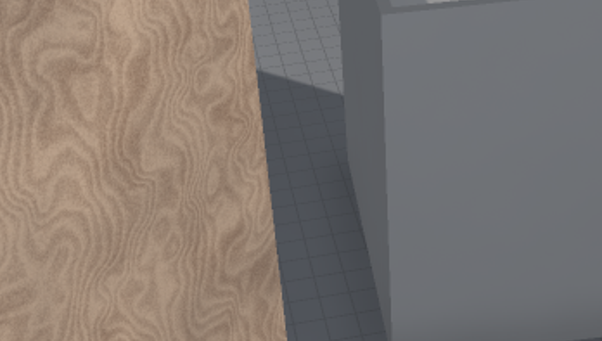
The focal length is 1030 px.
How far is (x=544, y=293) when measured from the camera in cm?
56.3

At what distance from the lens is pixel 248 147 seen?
1.189 feet

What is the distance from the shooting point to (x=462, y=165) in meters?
0.507

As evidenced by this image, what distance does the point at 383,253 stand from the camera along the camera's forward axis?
567mm

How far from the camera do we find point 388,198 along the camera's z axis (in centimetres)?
51.5

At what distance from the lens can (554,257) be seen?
1.800ft

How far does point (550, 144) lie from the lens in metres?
0.505

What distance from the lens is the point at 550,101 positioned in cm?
49.0
